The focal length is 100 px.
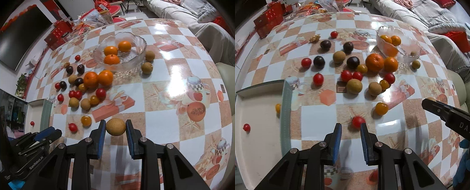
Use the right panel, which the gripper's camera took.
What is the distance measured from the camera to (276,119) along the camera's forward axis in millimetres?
142

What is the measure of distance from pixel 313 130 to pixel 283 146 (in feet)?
0.198

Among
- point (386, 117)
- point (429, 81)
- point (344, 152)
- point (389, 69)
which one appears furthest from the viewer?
point (429, 81)

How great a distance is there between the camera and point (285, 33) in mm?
246

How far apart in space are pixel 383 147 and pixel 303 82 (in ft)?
0.599

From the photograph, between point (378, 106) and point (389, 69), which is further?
point (389, 69)

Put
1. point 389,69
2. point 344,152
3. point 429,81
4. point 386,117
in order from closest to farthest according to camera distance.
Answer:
point 344,152, point 386,117, point 389,69, point 429,81

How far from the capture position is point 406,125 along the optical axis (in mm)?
163

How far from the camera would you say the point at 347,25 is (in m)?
0.267

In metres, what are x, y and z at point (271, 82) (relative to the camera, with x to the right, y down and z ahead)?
(-0.156, -0.027, 0.139)

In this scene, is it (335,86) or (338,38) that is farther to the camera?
(338,38)

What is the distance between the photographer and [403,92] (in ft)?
0.626

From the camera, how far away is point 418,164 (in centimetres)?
4.3

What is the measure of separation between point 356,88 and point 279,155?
19.5 centimetres

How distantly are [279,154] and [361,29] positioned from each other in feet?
1.294

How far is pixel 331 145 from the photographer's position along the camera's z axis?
6.8 centimetres

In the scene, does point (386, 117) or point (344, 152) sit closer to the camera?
point (344, 152)

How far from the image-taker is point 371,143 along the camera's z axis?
0.244 feet

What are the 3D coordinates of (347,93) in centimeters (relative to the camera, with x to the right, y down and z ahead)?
(-0.9, -0.2, 17.8)

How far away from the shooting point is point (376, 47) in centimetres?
23.5

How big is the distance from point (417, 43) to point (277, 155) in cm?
42.3

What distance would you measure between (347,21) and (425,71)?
31.0 centimetres

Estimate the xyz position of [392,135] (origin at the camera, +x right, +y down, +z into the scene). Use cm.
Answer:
(7.2, 7.3, 15.4)
